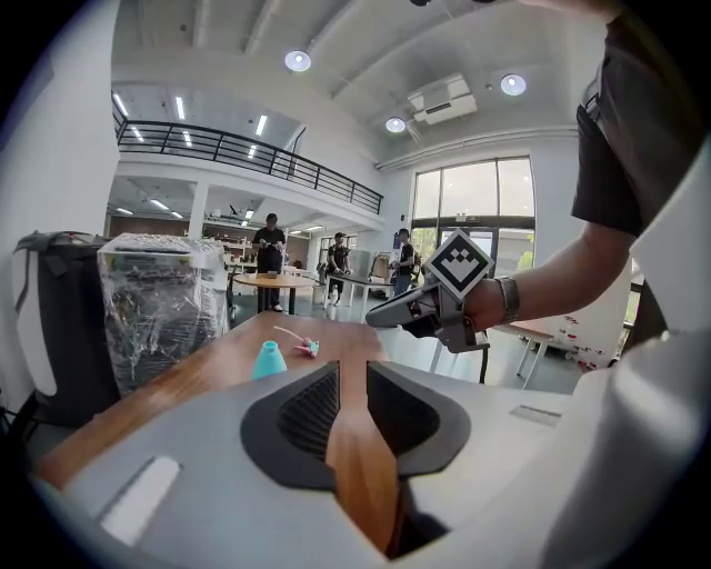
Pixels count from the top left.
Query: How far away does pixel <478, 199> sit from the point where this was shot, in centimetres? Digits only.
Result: 340.8
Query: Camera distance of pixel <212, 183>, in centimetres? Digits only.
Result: 259.7
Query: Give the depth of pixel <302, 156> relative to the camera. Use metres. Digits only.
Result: 3.784
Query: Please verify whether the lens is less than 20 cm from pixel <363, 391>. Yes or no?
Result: no
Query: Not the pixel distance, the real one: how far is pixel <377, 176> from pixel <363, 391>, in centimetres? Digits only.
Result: 620.5
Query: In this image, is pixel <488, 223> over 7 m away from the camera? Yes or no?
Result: no
